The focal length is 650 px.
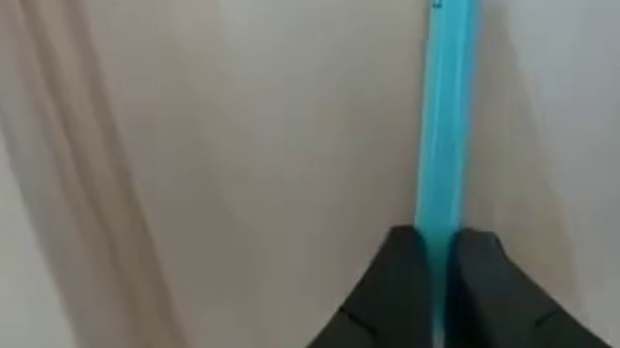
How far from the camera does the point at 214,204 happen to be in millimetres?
102

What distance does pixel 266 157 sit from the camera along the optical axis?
0.100m

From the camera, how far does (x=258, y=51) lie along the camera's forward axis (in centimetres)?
9.8

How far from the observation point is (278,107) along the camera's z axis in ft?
0.325

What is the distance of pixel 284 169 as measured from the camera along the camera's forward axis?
3.94 inches

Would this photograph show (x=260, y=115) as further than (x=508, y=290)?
Yes

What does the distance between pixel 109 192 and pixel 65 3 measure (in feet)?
0.097

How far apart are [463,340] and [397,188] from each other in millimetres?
26

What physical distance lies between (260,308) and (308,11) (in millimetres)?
46

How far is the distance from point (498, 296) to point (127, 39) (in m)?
0.065

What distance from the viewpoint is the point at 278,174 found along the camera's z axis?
0.329 ft

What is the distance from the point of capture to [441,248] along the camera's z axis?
98 millimetres

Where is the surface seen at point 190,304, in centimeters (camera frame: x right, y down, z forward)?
(-1.8, 2.0, 10.4)

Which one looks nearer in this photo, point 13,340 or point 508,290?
point 508,290

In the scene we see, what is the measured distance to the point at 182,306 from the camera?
0.105 metres

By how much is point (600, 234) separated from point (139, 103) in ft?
0.240

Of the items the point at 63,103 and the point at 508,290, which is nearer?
the point at 508,290

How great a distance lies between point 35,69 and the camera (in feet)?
0.334

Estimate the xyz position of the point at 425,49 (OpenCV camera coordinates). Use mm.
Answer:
(17, -19, 96)

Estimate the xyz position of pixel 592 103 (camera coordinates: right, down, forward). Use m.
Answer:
(0.042, -0.011, 0.094)

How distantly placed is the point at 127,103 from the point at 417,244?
49mm
